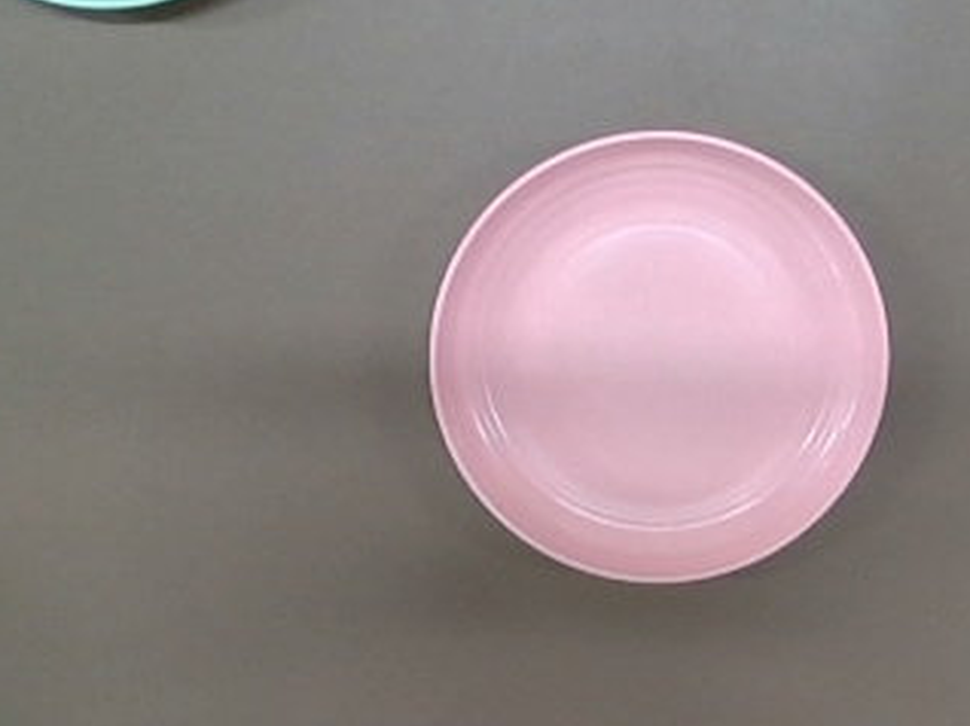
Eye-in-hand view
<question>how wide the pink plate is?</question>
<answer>7.8 inches</answer>
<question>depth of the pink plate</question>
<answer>20.9 inches</answer>
